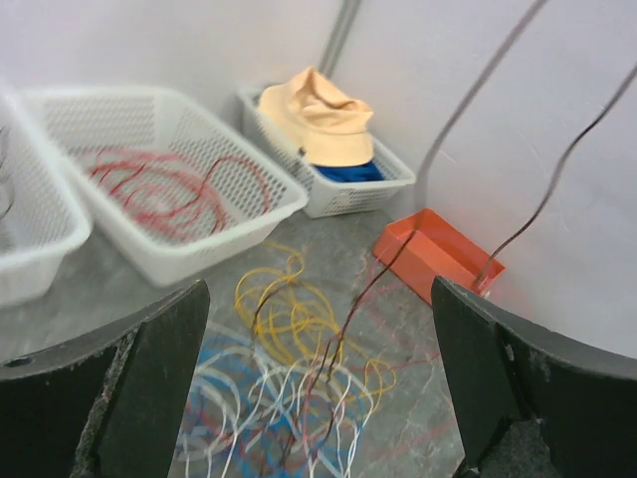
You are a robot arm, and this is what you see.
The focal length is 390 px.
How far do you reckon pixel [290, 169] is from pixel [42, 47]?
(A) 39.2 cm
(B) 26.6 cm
(A)

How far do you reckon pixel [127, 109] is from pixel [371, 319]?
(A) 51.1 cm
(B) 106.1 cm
(A)

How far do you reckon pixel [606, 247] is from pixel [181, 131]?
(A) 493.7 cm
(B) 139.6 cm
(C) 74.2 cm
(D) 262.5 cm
(C)

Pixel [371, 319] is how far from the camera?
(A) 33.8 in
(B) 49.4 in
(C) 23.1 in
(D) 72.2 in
(C)

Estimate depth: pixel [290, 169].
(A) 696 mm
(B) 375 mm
(A)

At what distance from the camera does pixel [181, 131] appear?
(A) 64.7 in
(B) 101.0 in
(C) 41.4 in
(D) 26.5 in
(D)

